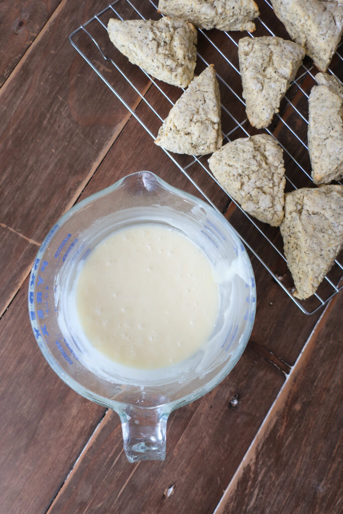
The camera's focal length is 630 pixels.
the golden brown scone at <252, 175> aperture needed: 4.9 cm
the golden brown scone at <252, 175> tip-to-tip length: 7.1 cm
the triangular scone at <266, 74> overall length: 7.0 cm
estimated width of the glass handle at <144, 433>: 2.9 cm
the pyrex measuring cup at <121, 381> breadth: 15.9 cm
